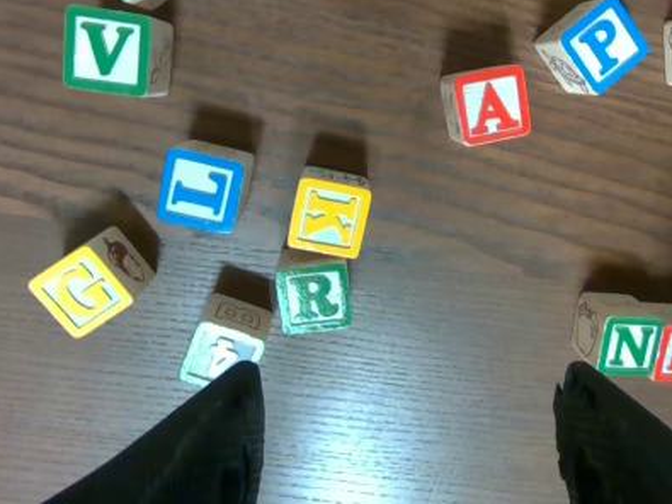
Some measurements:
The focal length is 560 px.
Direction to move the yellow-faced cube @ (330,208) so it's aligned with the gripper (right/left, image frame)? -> Right.
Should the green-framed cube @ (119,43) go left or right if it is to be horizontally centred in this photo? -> Right.
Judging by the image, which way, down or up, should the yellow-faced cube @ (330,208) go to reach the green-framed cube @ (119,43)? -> Up.
